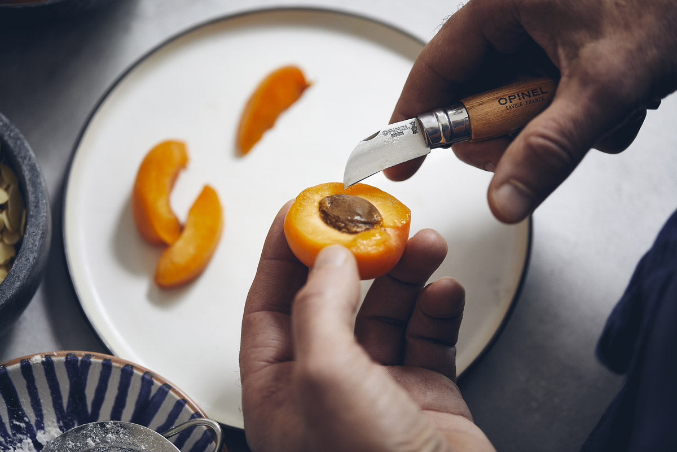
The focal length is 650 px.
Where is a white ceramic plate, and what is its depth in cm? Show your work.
Location: (256, 188)
Edges: (67, 232), (449, 151)
Size in the image = √((449 - 67)² + (232 - 151)²) = 390 px
Actual size ≈ 20.5 cm
Depth = focal length · actual size / size in the image = 650 · 20.5 / 390 = 34.2 cm
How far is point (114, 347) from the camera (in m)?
0.306
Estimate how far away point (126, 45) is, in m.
0.378
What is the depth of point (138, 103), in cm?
35.3
